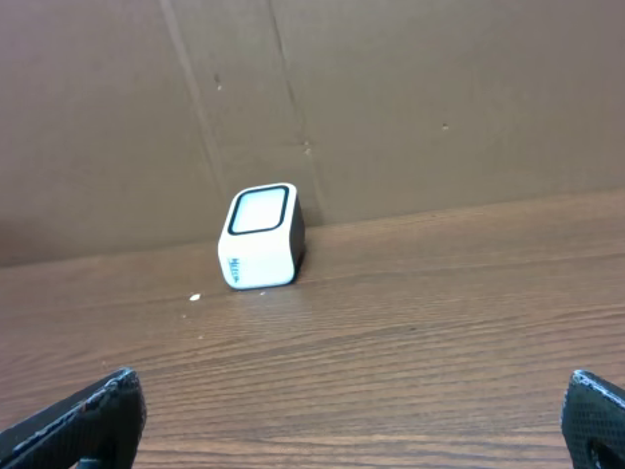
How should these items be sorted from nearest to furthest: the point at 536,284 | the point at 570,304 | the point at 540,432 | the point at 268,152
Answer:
1. the point at 540,432
2. the point at 570,304
3. the point at 536,284
4. the point at 268,152

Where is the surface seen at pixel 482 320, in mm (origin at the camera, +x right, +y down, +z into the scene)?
(156, 79, 385)

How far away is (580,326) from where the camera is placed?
1.138 feet

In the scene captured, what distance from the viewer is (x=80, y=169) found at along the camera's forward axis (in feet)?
2.37

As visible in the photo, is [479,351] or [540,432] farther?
[479,351]

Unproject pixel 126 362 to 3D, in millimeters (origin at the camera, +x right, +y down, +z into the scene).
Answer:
(-190, 131, 463)

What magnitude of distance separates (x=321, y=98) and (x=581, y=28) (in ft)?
1.08

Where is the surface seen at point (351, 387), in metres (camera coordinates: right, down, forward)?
(0.032, 0.124, 0.351)

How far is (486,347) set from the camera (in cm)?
35.3

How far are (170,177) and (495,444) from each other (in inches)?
23.08

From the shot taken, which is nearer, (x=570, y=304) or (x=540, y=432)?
(x=540, y=432)

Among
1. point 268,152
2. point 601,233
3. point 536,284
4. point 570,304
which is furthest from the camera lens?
point 268,152

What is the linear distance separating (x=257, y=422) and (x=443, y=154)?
42.1 cm

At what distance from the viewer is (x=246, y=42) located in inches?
22.97

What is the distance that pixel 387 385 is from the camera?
344 millimetres

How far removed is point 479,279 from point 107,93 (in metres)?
0.58

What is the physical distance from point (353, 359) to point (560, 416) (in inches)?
6.57

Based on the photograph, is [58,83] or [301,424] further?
[58,83]

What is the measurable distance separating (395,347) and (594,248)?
0.25 m

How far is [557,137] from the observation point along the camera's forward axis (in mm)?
546

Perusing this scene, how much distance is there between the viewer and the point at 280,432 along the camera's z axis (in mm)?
330

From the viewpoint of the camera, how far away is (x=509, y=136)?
559 mm

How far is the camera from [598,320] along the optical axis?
0.35 meters
